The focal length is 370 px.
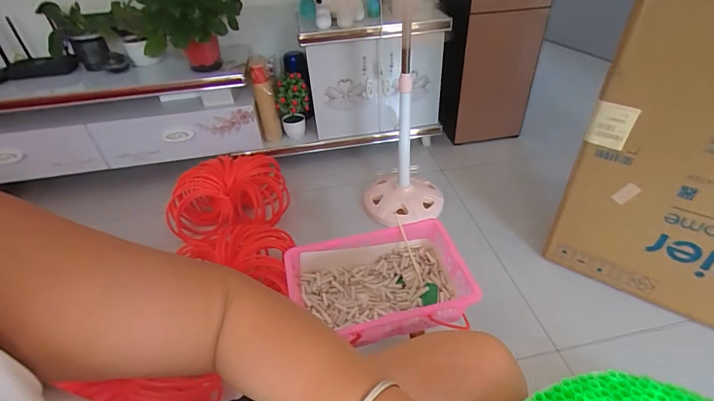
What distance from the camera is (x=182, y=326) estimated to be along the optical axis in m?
0.278

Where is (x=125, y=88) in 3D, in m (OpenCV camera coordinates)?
(-0.840, -0.408, 1.379)

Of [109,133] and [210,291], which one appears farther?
[109,133]

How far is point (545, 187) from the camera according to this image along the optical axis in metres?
1.555

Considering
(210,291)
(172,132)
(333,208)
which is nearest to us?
(210,291)

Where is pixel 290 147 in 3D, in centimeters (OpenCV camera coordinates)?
(-25.7, -20.9, 146.3)

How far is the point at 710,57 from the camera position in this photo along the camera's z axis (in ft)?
2.279

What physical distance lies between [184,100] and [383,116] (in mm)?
731

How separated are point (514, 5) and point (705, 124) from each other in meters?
0.788

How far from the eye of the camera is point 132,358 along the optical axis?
0.257 meters

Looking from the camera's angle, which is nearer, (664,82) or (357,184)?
(664,82)

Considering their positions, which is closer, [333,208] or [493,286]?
[493,286]

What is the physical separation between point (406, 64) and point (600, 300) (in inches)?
32.94

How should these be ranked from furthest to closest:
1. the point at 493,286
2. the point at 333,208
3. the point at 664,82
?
1. the point at 333,208
2. the point at 493,286
3. the point at 664,82

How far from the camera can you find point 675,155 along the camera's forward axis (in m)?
0.796

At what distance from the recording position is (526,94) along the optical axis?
1706 millimetres

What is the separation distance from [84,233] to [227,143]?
1.207m

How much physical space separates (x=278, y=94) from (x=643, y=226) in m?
1.183

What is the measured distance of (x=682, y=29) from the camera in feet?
2.282

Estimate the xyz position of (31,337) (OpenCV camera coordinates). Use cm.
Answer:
(-17.8, 7.5, 20.8)

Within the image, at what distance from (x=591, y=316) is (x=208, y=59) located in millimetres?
1422

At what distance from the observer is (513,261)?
112.4 cm

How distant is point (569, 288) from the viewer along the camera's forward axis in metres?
1.048
